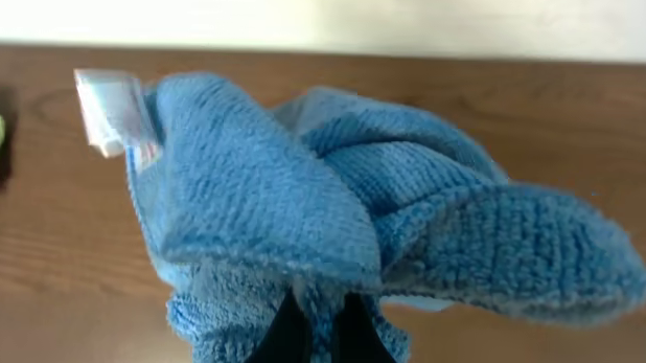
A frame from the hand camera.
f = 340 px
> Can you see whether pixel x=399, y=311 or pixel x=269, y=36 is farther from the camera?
Pixel x=269, y=36.
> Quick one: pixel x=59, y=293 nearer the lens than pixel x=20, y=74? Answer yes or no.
Yes.
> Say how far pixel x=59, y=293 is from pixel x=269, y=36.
442 mm.
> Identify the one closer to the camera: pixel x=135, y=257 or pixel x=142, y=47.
Pixel x=135, y=257.
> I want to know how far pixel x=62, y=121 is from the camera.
488 mm.
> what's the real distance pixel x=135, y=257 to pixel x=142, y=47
324 mm.
